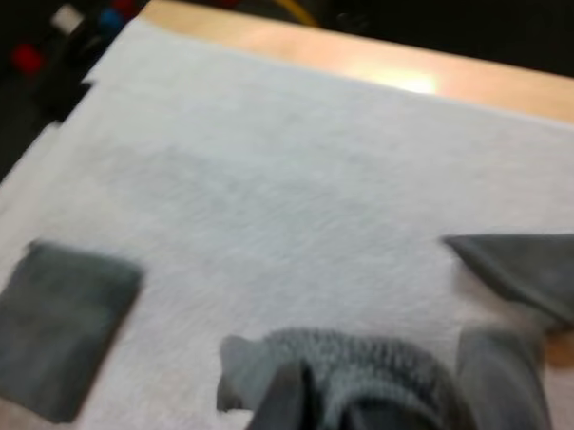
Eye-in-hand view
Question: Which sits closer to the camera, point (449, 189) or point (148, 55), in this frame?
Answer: point (449, 189)

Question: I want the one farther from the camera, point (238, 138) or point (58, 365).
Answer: point (238, 138)

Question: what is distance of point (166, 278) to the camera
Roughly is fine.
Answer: approx. 560 mm

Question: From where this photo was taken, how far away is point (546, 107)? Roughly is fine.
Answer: approx. 527 mm

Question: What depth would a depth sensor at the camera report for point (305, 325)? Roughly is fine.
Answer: approx. 498 mm

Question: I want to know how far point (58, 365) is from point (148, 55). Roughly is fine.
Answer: approx. 389 mm

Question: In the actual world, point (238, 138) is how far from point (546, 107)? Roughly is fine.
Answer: approx. 301 mm

